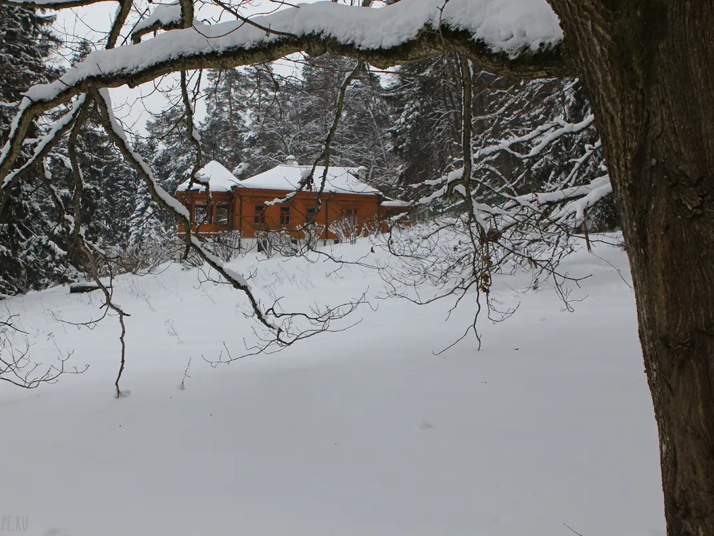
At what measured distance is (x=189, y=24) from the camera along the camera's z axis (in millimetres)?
3522

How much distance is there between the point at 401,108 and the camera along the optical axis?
16561 mm

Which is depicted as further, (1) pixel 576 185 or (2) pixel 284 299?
(2) pixel 284 299

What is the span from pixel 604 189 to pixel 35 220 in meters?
14.0

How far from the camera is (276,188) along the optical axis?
25.3 m

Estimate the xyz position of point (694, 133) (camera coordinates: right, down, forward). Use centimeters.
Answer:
(95, -38, 154)

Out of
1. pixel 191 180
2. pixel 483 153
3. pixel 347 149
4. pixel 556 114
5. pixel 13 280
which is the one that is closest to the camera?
pixel 191 180

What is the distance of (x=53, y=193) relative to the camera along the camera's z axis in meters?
4.38

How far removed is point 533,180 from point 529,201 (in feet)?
9.74

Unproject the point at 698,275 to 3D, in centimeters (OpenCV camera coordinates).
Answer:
(96, 2, 154)

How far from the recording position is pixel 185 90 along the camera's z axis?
4.25m

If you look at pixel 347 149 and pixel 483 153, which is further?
pixel 347 149

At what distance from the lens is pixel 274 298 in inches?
421

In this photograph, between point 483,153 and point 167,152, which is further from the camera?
point 167,152

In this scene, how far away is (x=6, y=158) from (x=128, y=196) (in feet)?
113

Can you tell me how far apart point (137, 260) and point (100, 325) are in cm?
544

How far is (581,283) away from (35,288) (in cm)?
1806

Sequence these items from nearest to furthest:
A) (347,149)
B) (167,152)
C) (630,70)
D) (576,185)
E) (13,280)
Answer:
(630,70), (576,185), (13,280), (347,149), (167,152)

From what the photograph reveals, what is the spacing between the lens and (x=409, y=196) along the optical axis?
6208mm

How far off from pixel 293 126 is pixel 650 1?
22.3 m

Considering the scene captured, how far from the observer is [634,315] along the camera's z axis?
7908 millimetres

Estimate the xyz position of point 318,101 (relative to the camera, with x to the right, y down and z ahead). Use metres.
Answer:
(-1.94, -8.29, 26.86)

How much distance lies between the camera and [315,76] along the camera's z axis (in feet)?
23.3
